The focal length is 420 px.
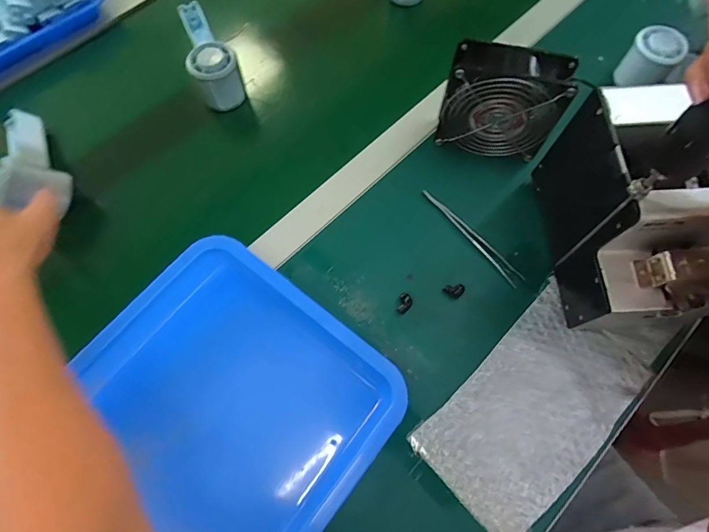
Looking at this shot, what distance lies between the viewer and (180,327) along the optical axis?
1.467 feet

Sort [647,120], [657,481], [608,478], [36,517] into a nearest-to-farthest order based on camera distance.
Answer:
1. [36,517]
2. [647,120]
3. [608,478]
4. [657,481]

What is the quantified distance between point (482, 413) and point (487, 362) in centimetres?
4.8

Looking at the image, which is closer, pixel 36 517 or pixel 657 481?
pixel 36 517

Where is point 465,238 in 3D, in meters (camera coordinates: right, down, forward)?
(0.122, -0.030, 0.466)

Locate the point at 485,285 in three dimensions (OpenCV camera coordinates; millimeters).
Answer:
(139, 21, 451)

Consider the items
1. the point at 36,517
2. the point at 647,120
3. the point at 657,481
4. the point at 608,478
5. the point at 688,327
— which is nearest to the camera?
the point at 36,517

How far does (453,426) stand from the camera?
1.288 ft

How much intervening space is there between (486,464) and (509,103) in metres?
0.348

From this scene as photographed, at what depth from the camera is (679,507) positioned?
1072mm

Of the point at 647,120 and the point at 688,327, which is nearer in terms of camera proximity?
the point at 647,120

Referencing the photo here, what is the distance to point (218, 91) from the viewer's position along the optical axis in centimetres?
52.5

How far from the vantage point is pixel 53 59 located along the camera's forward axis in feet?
1.954

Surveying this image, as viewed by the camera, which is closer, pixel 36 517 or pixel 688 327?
pixel 36 517

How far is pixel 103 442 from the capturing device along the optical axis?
0.287 meters

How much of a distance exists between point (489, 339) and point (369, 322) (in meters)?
0.120

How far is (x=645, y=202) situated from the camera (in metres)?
0.321

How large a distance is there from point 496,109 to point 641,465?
114.6 cm

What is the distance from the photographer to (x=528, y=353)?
41.4 cm

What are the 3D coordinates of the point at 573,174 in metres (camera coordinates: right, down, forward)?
(0.236, -0.098, 0.456)

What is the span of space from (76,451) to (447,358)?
0.308m

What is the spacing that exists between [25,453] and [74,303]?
381mm

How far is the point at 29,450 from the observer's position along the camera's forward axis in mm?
253
